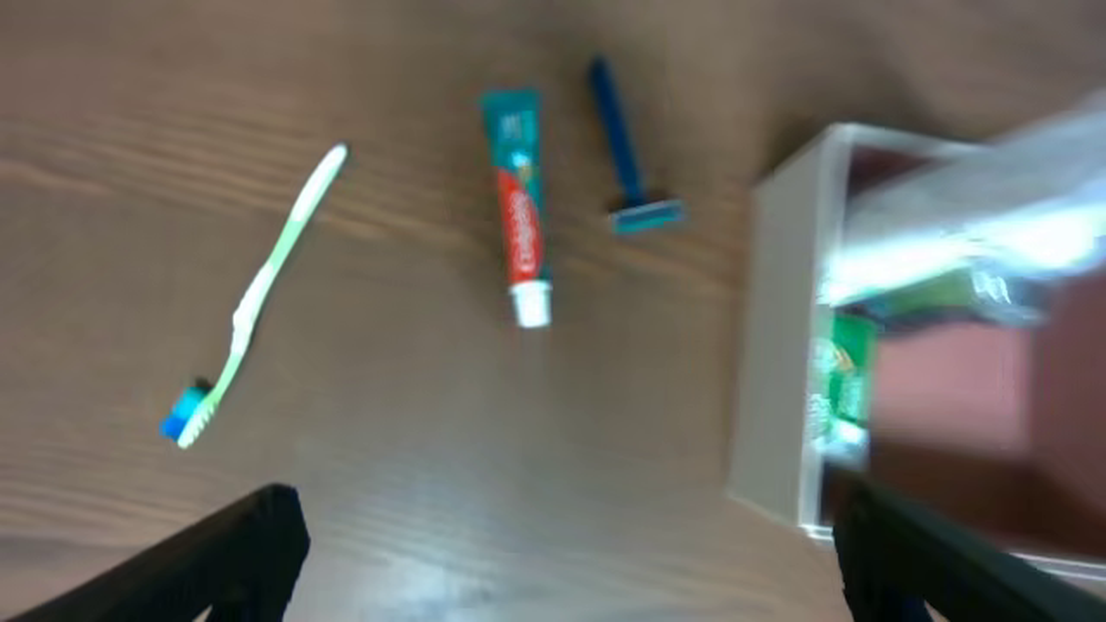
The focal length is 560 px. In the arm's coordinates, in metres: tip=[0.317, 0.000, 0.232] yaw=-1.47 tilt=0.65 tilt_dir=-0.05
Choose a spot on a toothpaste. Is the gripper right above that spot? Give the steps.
Toothpaste: at (508, 106)
Where the gripper would land: (506, 445)
Gap right in the image ≈ -0.006 m
Gap up in the image ≈ 0.202 m
Image right, in the arm's axes = (cos(yaw), sin(yaw)) = (cos(-1.47), sin(-1.47)) = (0.101, -0.995)
Image up, in the arm's axes = (-sin(yaw), cos(yaw)) = (0.995, 0.101)
Move = gap right × image right + gap up × image up = -0.006 × (0.101, -0.995) + 0.202 × (0.995, 0.101) = (0.200, 0.026) m
Goal = tip + move = (0.317, 0.000) + (0.200, 0.026) = (0.517, 0.026) m
Length of the move = √(0.200² + 0.026²) = 0.202 m
Lined up (within 0.02 m)? 0.202 ≥ 0.02, so no
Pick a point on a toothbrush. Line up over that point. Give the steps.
Toothbrush: at (197, 405)
Where the gripper would land: (506, 445)
Gap right in the image ≈ -0.169 m
Gap up in the image ≈ 0.019 m
Image right, in the arm's axes = (cos(yaw), sin(yaw)) = (cos(-1.47), sin(-1.47)) = (0.101, -0.995)
Image up, in the arm's axes = (-sin(yaw), cos(yaw)) = (0.995, 0.101)
Move = gap right × image right + gap up × image up = -0.169 × (0.101, -0.995) + 0.019 × (0.995, 0.101) = (0.002, 0.170) m
Goal = tip + move = (0.317, 0.000) + (0.002, 0.170) = (0.319, 0.170) m
Length of the move = √(0.002² + 0.170²) = 0.170 m
Lined up before moving (within 0.02 m)? 0.170 ≥ 0.02, so no
